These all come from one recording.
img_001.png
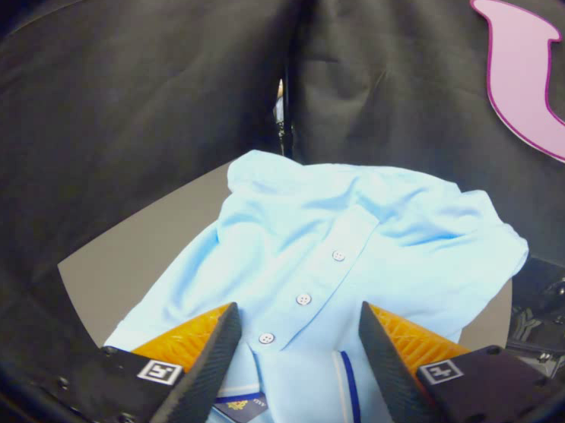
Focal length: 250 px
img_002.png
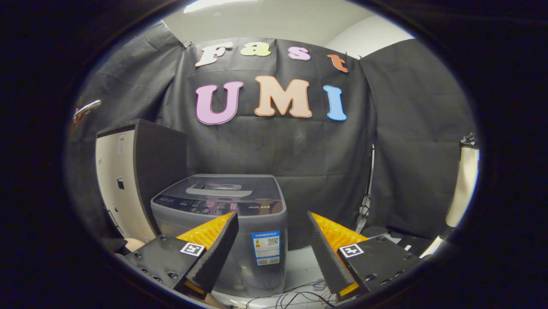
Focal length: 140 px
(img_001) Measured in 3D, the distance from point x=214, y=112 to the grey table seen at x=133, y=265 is 225 mm.
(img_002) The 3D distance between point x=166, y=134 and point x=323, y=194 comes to 911 mm.
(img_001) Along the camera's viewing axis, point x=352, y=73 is 319 mm out.
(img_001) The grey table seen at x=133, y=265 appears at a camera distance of 206 mm.
